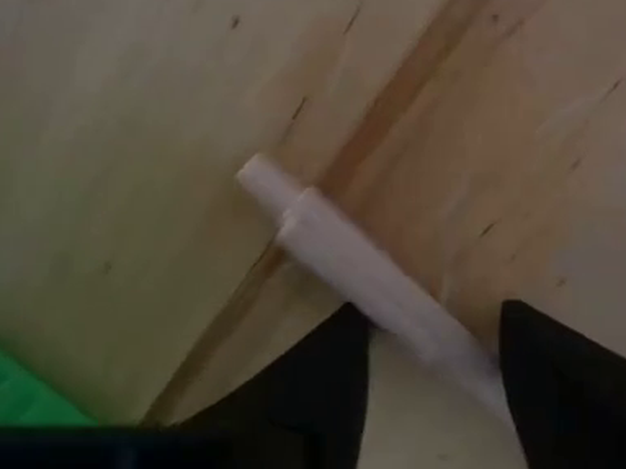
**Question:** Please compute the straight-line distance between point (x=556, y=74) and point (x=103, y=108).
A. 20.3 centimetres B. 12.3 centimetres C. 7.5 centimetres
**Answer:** C

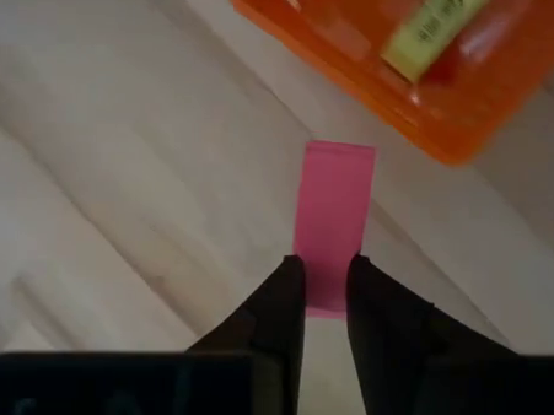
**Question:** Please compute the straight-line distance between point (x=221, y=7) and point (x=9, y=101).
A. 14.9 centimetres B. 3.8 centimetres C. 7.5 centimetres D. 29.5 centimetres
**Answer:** A

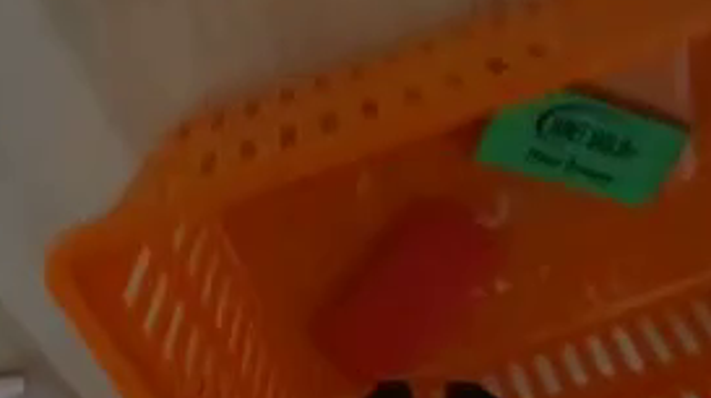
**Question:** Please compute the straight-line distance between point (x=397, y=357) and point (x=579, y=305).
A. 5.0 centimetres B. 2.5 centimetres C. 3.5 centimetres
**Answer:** A

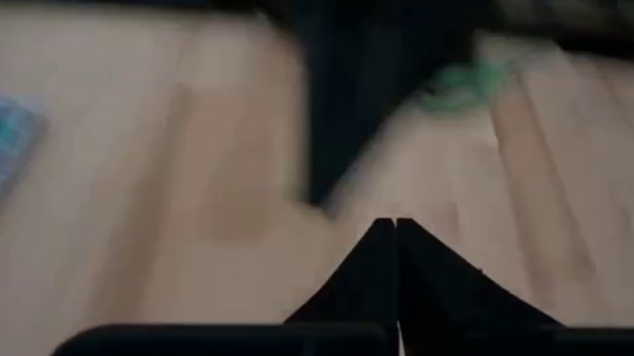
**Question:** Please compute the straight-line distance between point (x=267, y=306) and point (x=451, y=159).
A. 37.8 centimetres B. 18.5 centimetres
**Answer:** B

